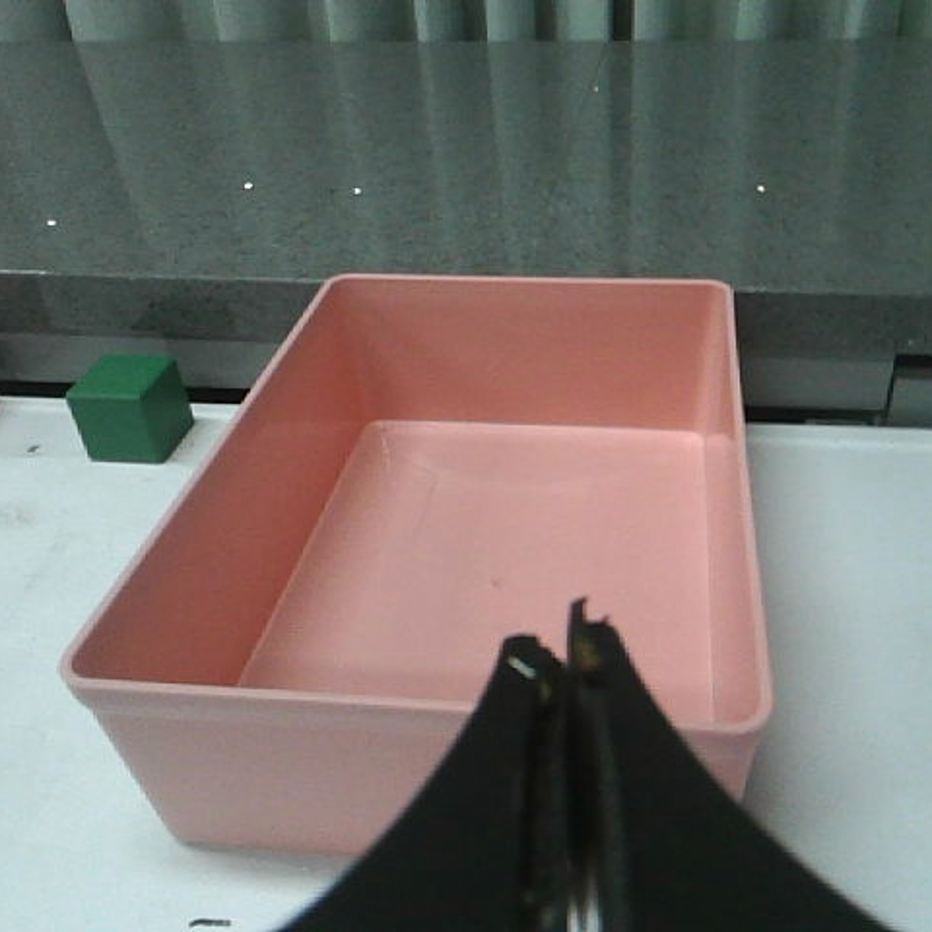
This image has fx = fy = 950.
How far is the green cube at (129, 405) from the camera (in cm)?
59.7
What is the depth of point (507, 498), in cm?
55.2
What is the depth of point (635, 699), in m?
0.094
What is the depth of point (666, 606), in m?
0.479
